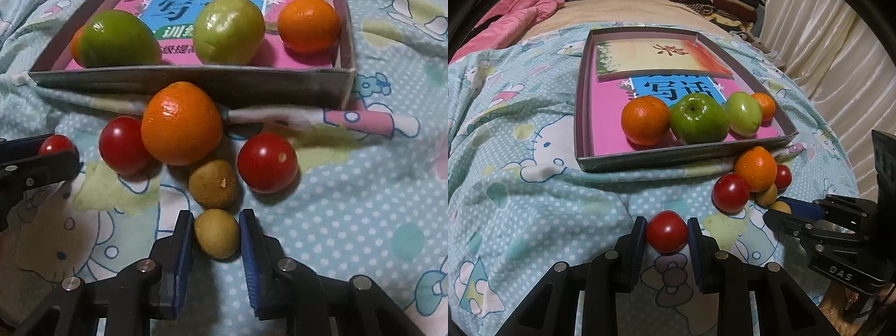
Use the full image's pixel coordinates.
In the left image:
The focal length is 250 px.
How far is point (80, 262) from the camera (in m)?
0.116
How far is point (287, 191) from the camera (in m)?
0.114
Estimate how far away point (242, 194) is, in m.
0.121
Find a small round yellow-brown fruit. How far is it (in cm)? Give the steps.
Pixel: (217, 233)
Edges: (217, 208), (217, 260)
Size in pixels = 260 - 208 = 52 px
Actual size ~ 2.3 cm
Distance from the camera = focal length * actual size / size in pixels = 250 * 2.3 / 52 = 11.1 cm
